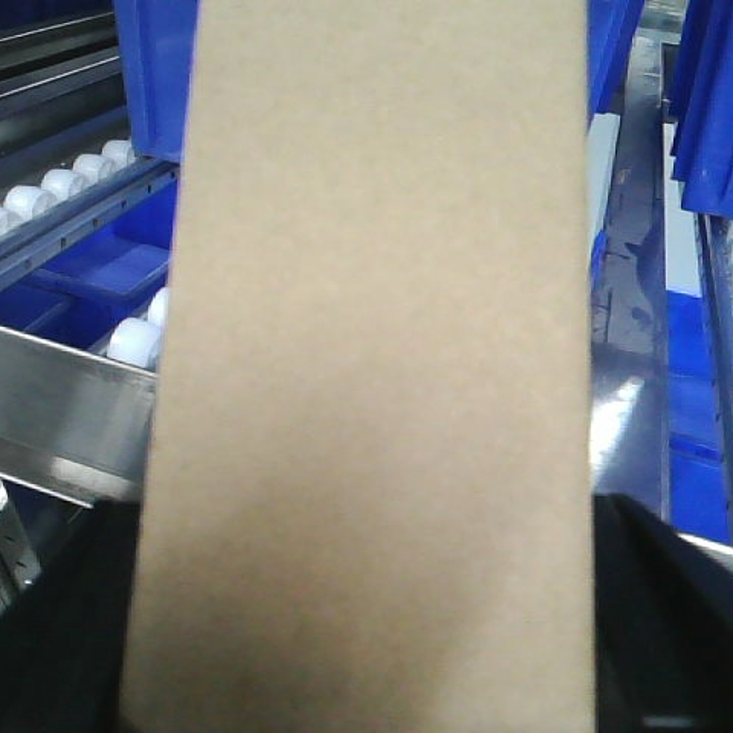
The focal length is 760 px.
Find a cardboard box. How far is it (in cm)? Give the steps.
Position in the image: (367, 351)
Edge pixels: (161, 366), (588, 366)
Span in pixels = 588 - 161 = 427 px
Actual span ~ 4.9 cm
Distance from the camera = focal length * actual span / span in pixels = 760 * 4.9 / 427 = 8.7 cm
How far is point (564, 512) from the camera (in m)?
0.085
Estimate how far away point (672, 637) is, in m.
0.083
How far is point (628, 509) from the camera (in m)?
0.102
